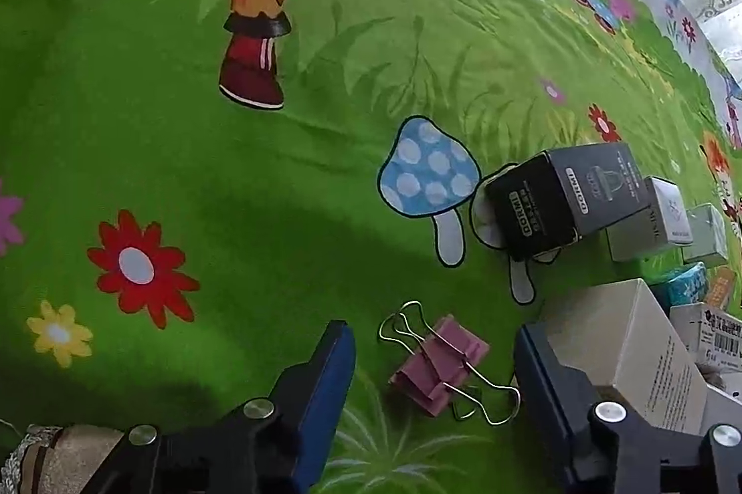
Operator: Were the photo reflected across its horizontal midline, where would the black box at (x=567, y=193) end up, left or right?
Robot: Right.
Operator: Which way should the camera pan to push the green cartoon cloth at (x=211, y=109) out of the frame as quickly as possible: left or right?
Robot: Right.
